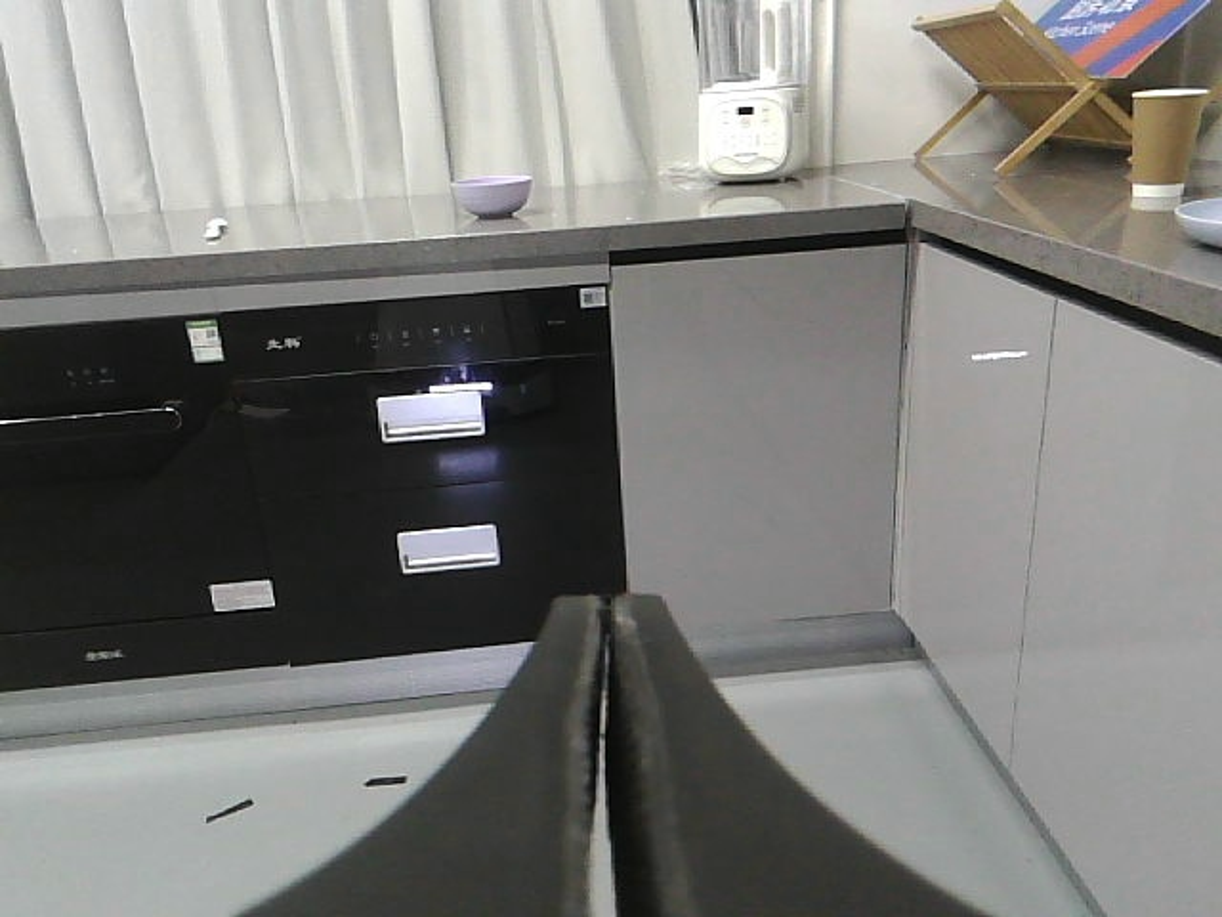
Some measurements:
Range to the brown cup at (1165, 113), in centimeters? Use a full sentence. The brown cup at (1165, 113) lies at roughly 121.4 cm from the camera.
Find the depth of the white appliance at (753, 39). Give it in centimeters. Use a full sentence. The depth of the white appliance at (753, 39) is 175.3 cm.
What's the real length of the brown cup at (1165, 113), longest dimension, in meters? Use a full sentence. The maximum extent of the brown cup at (1165, 113) is roughly 0.134 m.
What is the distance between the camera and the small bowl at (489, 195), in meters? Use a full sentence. The estimated depth of the small bowl at (489, 195) from the camera is 1.501 m.
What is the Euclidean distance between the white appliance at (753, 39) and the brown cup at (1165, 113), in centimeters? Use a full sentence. The real-world distance between the white appliance at (753, 39) and the brown cup at (1165, 113) is approximately 76.5 cm.
